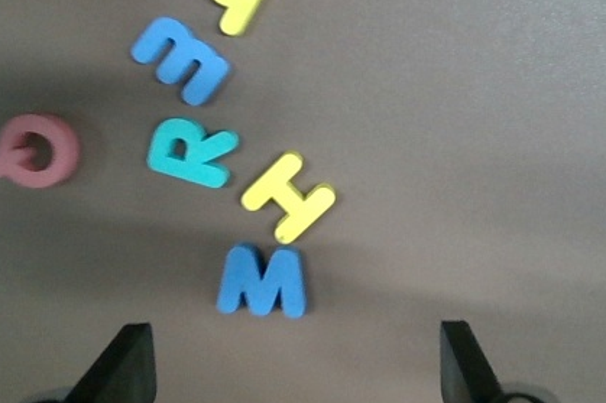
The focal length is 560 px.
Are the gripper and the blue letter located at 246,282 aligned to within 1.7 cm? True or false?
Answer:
false
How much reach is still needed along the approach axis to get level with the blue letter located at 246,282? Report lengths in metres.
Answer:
0.079 m
